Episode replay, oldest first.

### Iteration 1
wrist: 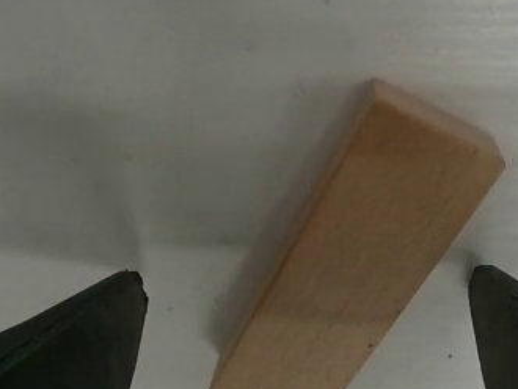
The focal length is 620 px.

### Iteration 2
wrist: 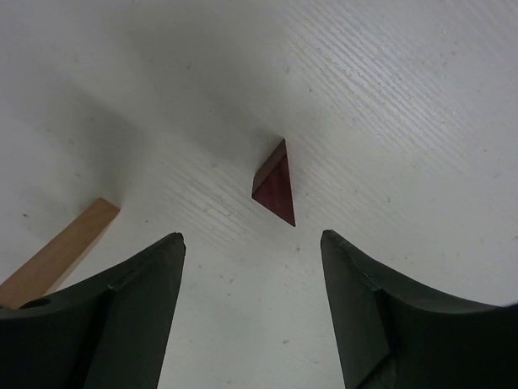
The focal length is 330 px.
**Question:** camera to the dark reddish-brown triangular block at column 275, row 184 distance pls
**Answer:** 16.7 cm

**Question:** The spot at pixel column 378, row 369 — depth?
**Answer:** 7.4 cm

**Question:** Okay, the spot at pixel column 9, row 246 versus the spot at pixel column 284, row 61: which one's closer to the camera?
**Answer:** the spot at pixel column 284, row 61

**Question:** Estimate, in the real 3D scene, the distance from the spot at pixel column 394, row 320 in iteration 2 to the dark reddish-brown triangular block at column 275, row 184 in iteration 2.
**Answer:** 10.8 cm

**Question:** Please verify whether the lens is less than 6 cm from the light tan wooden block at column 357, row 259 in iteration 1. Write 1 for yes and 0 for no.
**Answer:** 0

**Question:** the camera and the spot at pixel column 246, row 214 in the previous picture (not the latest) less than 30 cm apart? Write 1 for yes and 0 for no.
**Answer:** 1

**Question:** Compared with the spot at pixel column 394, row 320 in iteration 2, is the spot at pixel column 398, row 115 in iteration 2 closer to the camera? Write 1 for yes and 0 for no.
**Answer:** 0

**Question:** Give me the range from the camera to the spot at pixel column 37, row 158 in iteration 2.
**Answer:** 19.5 cm

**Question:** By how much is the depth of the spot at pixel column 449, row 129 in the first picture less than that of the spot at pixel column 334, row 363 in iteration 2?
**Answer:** 14.0 cm

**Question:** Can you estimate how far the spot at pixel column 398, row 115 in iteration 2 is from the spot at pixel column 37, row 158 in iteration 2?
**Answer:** 20.7 cm

